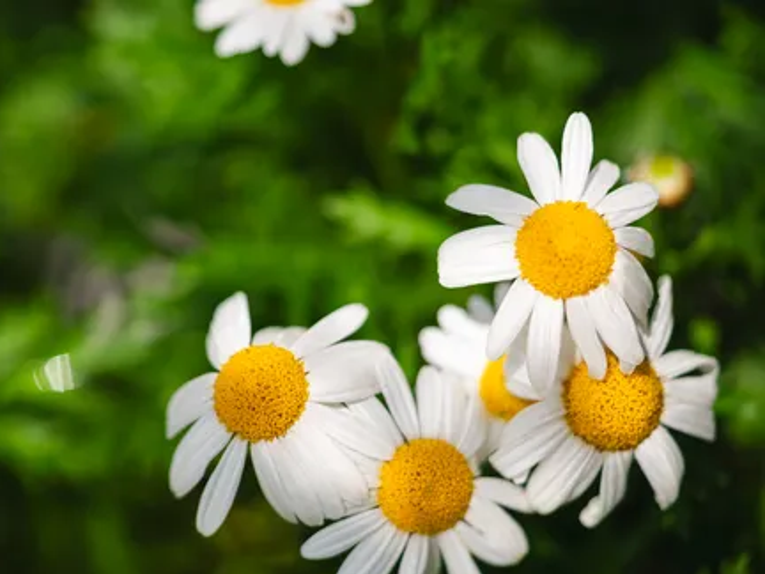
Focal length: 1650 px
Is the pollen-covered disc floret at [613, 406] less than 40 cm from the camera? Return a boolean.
true
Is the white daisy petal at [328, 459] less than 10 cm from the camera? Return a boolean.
false
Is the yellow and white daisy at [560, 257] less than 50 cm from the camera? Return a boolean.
true
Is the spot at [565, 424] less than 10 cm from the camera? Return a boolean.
false
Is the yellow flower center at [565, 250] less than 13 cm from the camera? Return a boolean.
false
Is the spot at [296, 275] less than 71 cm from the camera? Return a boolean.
true
